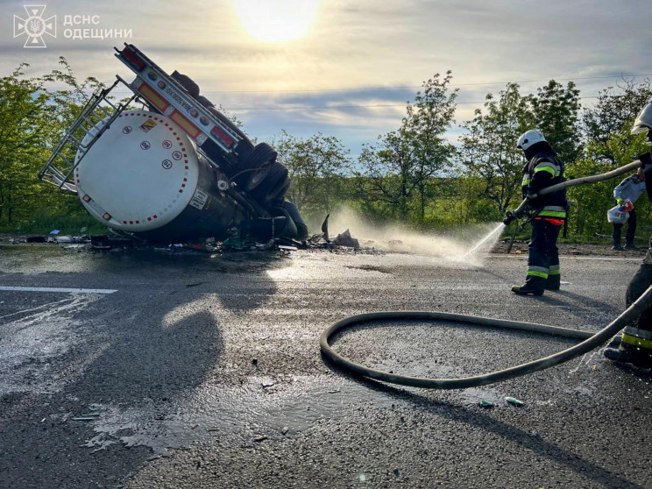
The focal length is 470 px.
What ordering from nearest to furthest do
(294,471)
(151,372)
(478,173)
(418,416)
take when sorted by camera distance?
(294,471) → (418,416) → (151,372) → (478,173)

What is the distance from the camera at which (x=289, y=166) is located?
16344 mm

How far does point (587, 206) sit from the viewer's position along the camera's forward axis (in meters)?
12.1

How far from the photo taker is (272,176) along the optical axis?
888 centimetres

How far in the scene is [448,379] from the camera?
2695mm

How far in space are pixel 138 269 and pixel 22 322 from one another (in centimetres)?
277

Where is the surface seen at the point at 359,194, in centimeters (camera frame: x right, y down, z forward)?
(115, -169, 1605)

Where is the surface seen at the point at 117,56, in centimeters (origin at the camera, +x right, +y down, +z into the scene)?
(-340, -307, 768)

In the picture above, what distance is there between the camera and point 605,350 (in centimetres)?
335

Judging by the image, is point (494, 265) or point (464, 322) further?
point (494, 265)

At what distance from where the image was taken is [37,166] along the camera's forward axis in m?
12.8

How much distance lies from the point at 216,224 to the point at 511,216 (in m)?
5.33

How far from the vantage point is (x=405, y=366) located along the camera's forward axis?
3.22 metres

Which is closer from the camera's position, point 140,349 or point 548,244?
point 140,349

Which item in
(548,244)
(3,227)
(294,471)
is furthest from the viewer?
(3,227)

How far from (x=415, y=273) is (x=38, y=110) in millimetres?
11911

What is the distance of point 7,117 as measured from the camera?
1241 centimetres

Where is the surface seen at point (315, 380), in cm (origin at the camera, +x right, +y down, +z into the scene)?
(-7, 86, 298)

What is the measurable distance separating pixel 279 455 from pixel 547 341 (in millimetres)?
2610

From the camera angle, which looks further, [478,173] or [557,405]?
[478,173]

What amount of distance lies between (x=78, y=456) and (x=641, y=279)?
359cm

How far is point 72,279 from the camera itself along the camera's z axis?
6.09m

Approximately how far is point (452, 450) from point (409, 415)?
368 mm
